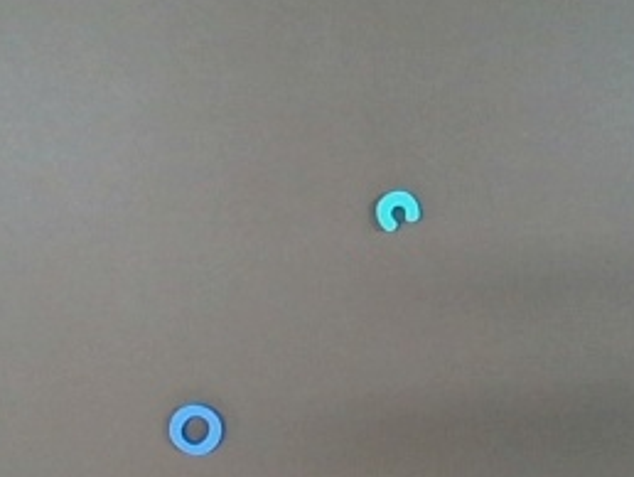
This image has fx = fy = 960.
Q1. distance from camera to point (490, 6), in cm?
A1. Point (490, 6) sits about 59.1 centimetres away.

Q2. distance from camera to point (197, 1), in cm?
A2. Point (197, 1) sits about 57.9 centimetres away.

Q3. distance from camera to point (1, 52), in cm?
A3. Point (1, 52) sits about 57.2 centimetres away.

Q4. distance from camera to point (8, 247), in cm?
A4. Point (8, 247) sits about 57.7 centimetres away.

